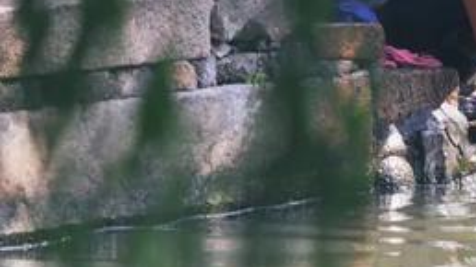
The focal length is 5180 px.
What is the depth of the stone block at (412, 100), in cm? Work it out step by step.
Edge pixels: (373, 89), (455, 89)
Actual size ~ 25.5 cm
Size in pixels = 455 - 373 = 82 px
Depth = focal length * actual size / size in pixels = 5180 * 25.5 / 82 = 1610.9 cm
